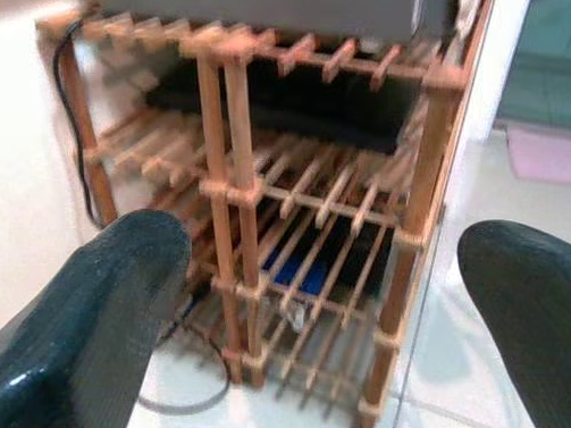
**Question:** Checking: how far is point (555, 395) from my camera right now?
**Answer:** 7.4 centimeters or so.

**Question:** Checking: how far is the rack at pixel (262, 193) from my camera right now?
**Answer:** 58.2 centimeters or so.

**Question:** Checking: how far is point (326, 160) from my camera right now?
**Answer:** 65.2 centimeters or so.

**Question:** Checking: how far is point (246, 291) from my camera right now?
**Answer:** 71.6 centimeters or so.

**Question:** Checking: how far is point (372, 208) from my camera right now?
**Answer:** 62.0 centimeters or so.

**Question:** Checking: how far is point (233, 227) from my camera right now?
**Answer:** 67.8 centimeters or so.

